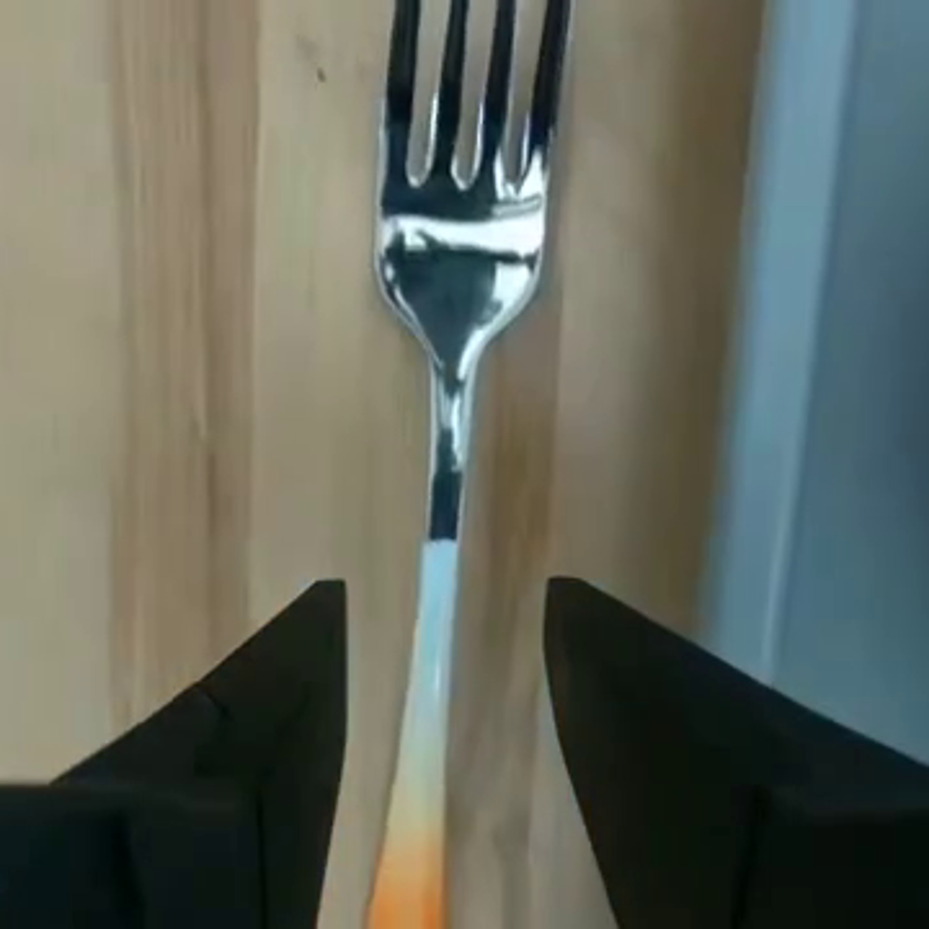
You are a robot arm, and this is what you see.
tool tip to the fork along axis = 4 centimetres
